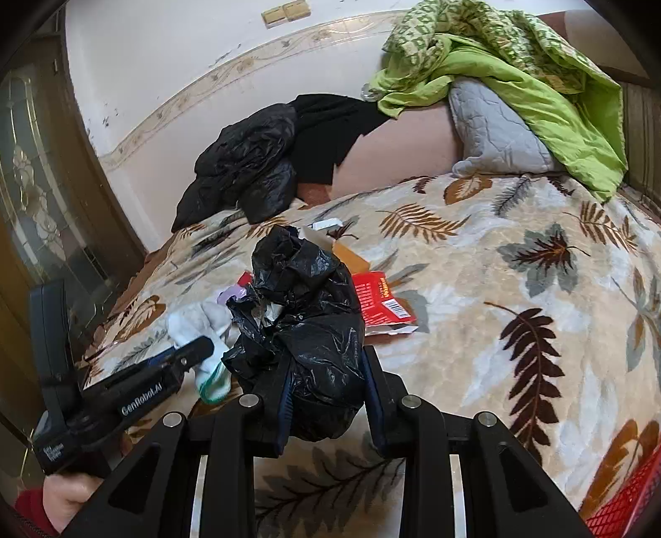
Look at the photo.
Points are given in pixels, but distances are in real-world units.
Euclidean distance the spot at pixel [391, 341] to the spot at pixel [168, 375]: 19 cm
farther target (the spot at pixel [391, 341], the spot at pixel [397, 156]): the spot at pixel [397, 156]
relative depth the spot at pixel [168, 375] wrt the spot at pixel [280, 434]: 6 cm
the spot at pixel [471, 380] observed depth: 17 cm
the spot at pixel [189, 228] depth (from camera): 73 cm
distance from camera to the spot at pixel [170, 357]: 15 cm
